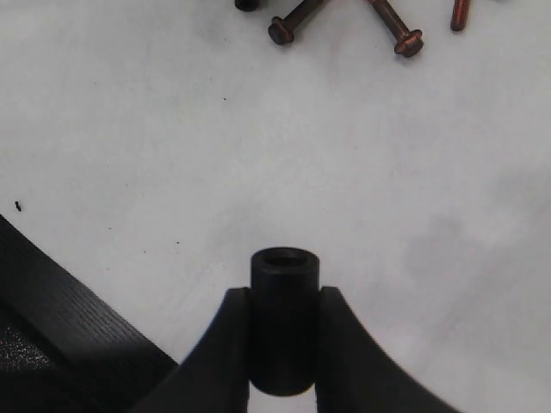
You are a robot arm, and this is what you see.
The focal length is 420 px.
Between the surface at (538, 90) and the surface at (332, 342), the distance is 268 mm.
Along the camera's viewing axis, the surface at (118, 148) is 304 mm out.
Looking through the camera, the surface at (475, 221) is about 274 mm away.
